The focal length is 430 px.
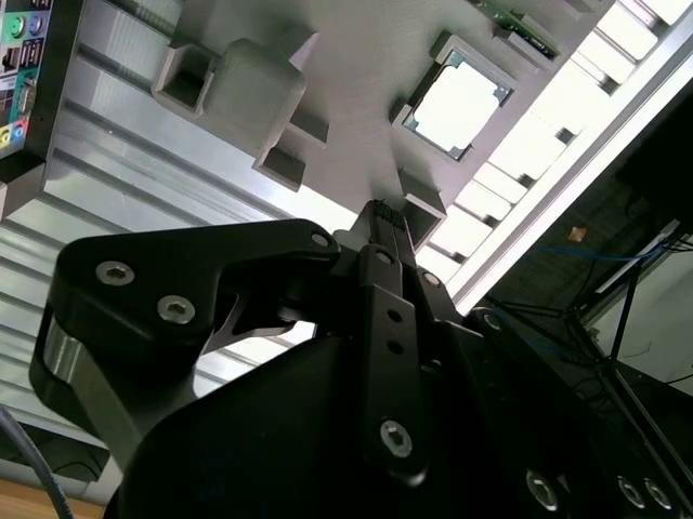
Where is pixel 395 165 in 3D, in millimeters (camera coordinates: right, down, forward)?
(36, -66, 305)

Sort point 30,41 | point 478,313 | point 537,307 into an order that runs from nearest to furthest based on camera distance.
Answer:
point 478,313
point 30,41
point 537,307

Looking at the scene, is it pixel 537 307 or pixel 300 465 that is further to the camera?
pixel 537 307

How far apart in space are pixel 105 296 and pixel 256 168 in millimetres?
205

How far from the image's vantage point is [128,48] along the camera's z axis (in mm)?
270

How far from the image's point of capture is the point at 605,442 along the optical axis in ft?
0.279

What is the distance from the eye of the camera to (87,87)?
28.2cm

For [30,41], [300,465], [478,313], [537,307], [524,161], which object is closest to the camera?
[300,465]

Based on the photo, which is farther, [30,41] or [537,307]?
[537,307]

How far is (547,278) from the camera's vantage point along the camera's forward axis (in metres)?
1.351

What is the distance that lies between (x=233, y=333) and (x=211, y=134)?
0.224 m

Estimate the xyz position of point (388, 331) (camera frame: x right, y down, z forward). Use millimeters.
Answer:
(9, 15, 89)

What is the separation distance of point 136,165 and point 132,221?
0.156 ft

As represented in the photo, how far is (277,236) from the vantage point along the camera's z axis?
0.108 metres

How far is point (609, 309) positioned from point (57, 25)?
1407mm

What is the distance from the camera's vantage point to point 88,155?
308mm

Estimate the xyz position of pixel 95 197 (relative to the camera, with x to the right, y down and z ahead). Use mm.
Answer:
(-191, -46, 325)

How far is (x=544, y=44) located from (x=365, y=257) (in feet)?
0.668

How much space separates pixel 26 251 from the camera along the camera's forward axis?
0.349 metres

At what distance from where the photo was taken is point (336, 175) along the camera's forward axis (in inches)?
12.18

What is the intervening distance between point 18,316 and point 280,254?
40.4cm

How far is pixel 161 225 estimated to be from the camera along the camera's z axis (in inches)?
13.28
